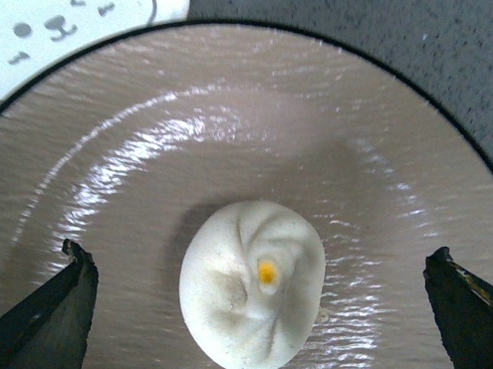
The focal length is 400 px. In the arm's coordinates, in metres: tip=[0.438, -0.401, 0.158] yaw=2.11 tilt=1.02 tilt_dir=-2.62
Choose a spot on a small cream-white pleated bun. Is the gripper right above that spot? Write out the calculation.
Small cream-white pleated bun: pixel (253, 288)
Going straight down, the gripper lands at: (244, 292)
Error right in the image ≈ 0.003 m
Error up in the image ≈ 0.001 m
Image right, in the arm's axes = (cos(yaw), sin(yaw)) = (cos(2.11), sin(2.11)) = (-0.513, 0.858)
Image up, in the arm's axes = (-sin(yaw), cos(yaw)) = (-0.858, -0.513)
Move = error right * image right + error up * image up = 0.003 * (-0.513, 0.858) + 0.001 * (-0.858, -0.513) = (-0.002, 0.002) m
Goal = tip + move = (0.438, -0.401) + (-0.002, 0.002) = (0.436, -0.399) m
Length of the move = sqrt((-0.002)^2 + 0.002^2) = 0.003 m
Lined up (within 0.02 m)? 0.003 < 0.02, so yes
